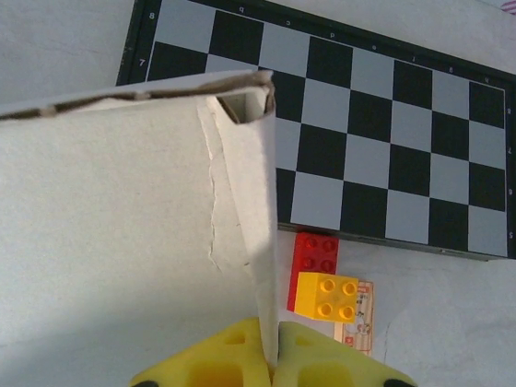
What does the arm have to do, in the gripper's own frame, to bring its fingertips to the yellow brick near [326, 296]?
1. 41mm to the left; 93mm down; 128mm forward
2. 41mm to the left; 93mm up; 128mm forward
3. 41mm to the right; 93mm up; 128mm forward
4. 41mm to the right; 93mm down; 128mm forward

4. 41mm to the right; 93mm down; 128mm forward

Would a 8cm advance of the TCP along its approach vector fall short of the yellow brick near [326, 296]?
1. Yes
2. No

1. Yes

